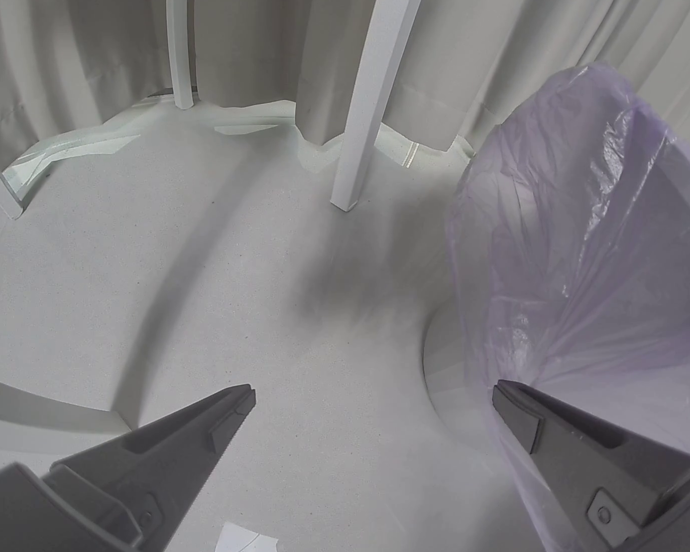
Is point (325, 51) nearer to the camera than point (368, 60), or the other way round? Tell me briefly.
point (368, 60)
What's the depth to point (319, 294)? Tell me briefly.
25.8 cm or so.
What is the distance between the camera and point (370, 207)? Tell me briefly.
33.3 cm.
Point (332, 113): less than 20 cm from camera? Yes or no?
No
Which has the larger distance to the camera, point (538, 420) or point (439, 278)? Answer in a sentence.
Point (439, 278) is further away.
